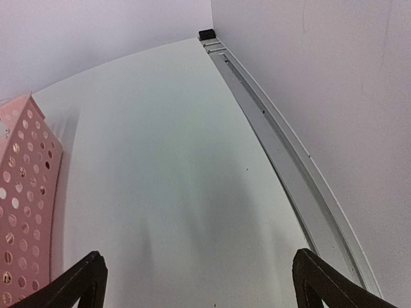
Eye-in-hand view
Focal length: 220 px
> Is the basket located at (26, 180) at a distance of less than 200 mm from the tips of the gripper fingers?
yes
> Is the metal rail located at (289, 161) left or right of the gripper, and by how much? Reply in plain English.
Probably 92 mm right.
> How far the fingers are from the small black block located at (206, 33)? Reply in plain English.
Close to 423 mm.
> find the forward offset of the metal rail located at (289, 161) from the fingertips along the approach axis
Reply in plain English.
Roughly 126 mm ahead of the tips.
